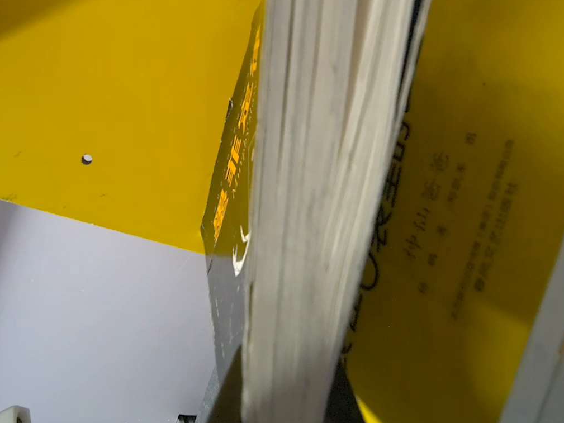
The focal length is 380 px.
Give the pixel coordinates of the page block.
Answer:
(320,118)

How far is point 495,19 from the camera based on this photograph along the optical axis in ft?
0.339

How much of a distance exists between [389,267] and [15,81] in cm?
21.9

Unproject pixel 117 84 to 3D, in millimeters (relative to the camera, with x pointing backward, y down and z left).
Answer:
(-225, -75, 102)

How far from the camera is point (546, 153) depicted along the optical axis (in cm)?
8.8

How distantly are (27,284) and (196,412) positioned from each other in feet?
1.149

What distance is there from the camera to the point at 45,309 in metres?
0.575

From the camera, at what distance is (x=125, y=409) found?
0.665m

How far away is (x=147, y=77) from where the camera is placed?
0.757 feet

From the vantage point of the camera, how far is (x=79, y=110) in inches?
8.72

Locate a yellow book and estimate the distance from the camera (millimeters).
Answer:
[494, 175], 98 millimeters

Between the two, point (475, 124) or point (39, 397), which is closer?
point (475, 124)

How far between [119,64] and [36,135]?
0.061 m

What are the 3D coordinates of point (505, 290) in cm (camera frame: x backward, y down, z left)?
(-9.3, 1.7, -5.3)

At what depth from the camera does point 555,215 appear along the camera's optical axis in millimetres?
85

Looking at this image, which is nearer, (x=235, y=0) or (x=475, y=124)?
(x=475, y=124)

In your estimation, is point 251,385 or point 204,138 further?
point 204,138

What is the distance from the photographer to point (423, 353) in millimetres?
110

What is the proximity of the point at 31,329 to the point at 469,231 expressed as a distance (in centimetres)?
64.4
